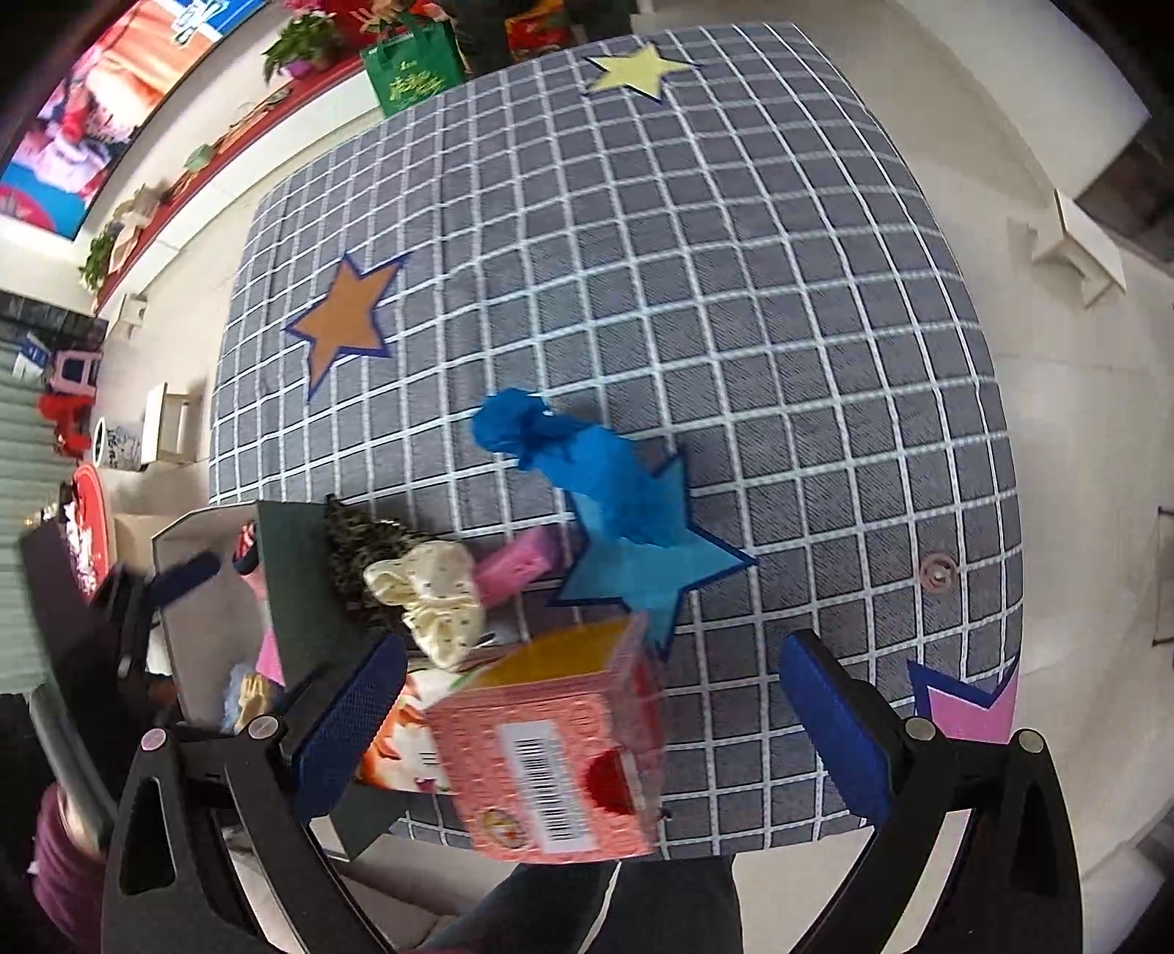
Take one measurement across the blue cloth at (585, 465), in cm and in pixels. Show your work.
Physical span ≈ 14.1 cm
Endpoints: (490, 396), (678, 533)
Span in the image = √((678 - 490)² + (533 - 396)²) = 233 px
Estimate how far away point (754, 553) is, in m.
0.27
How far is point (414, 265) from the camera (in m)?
0.33
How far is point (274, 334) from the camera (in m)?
0.36
